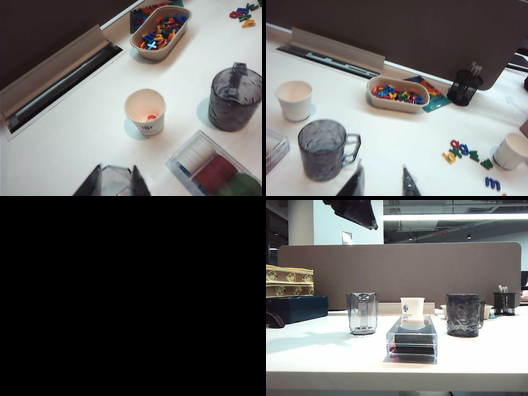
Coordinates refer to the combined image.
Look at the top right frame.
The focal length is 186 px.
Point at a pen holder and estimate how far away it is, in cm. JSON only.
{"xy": [464, 87], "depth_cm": 61.6}
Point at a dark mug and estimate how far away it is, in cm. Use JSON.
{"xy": [321, 149], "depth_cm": 39.2}
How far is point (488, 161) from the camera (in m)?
0.478
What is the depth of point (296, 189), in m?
0.333
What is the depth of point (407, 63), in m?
0.721
